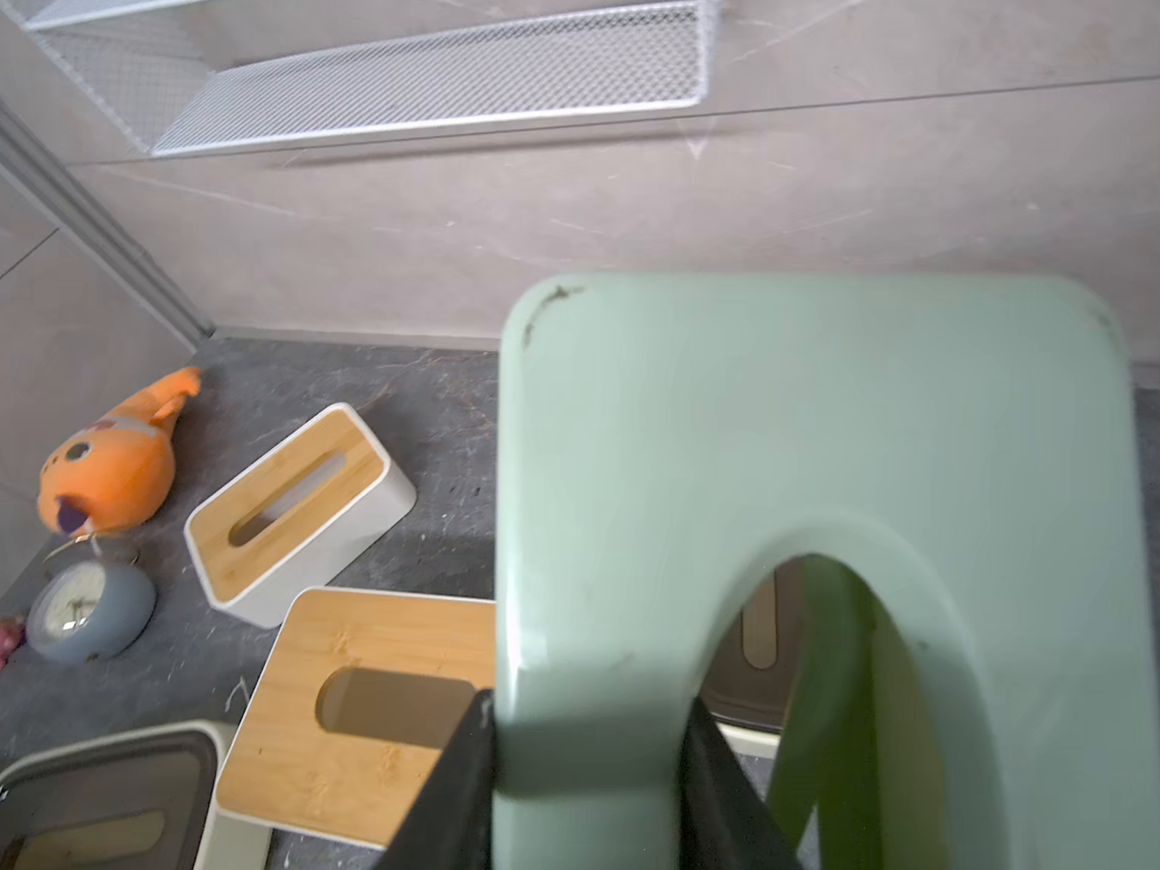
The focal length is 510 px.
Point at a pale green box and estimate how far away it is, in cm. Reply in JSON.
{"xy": [800, 440], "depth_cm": 8.4}
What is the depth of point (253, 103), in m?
0.394
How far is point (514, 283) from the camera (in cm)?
57.8
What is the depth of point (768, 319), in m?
0.086
